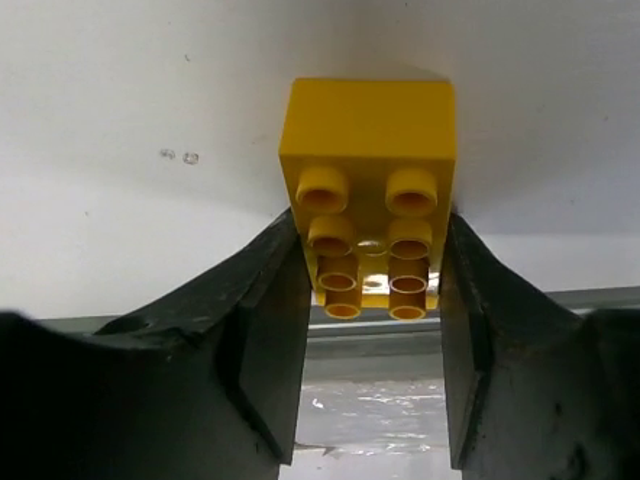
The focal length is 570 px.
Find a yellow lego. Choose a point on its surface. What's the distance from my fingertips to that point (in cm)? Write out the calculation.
Where the fingertips would meet: at (376, 222), depth ≈ 14.9 cm
Yellow lego: at (368, 154), depth ≈ 10.1 cm
Forward = object depth - fingertip depth = 10.1 - 14.9 = -4.8 cm
Right of the fingertips ≈ 0.1 cm
Down from the fingertips ≈ -1.7 cm
Total distance = sqrt(forward^2 + right^2 + down^2) = sqrt((-4.8)^2 + 0.1^2 + (-1.7)^2) = 5.1 cm
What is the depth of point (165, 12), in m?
0.10
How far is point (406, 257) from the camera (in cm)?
12.2
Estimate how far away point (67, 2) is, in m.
0.10
